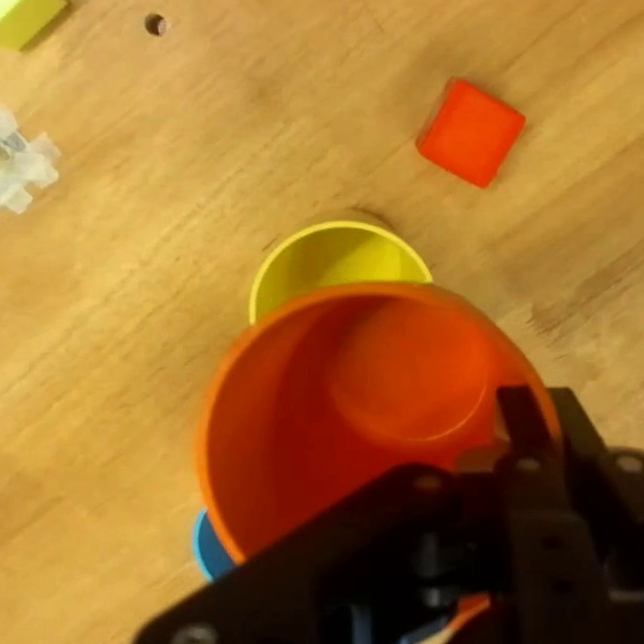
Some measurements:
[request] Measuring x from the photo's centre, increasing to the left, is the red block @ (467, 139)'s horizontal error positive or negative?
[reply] negative
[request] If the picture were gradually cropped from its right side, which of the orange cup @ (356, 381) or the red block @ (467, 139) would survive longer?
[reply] the orange cup
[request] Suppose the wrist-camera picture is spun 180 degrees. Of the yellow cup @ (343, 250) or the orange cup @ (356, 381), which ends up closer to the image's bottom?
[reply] the yellow cup
